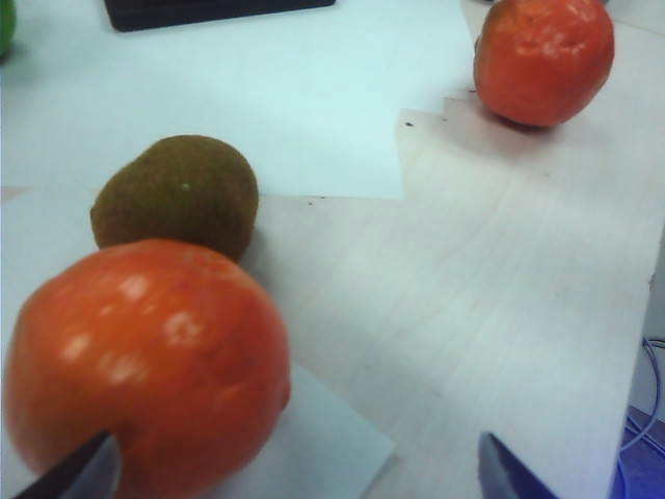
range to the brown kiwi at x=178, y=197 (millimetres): 173
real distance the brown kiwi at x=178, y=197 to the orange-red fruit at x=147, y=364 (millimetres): 83
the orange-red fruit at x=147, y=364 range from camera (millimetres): 105
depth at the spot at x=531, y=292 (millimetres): 219
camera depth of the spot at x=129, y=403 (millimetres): 103
